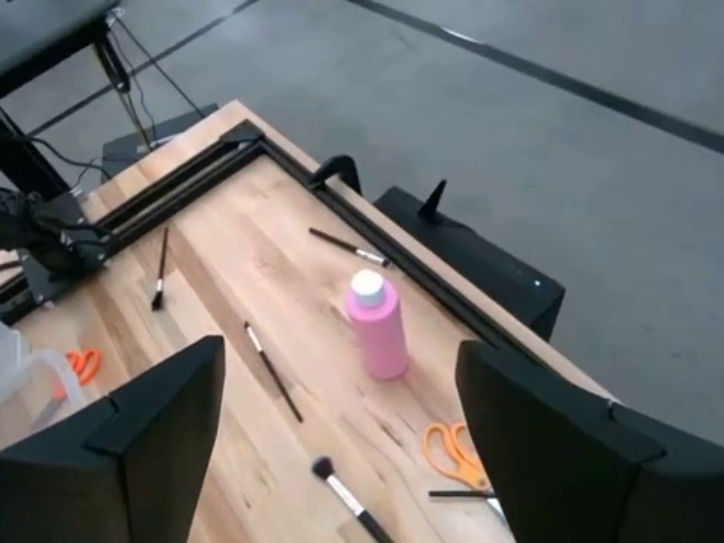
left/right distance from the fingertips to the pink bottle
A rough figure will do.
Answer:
2 in to the right.
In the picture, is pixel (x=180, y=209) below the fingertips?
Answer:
No.
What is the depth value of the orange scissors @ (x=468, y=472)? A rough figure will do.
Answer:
About 19 in.
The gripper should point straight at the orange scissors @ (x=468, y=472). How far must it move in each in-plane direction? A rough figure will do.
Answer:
6 in to the right / 11 in down.
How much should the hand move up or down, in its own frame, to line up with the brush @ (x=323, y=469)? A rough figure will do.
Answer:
12 in down.
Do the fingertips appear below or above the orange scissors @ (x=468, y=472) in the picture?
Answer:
Above.
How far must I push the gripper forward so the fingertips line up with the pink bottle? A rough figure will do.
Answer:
About 12 in.
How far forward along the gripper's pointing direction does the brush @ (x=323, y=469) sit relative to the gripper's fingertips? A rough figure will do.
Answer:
About 12 in.
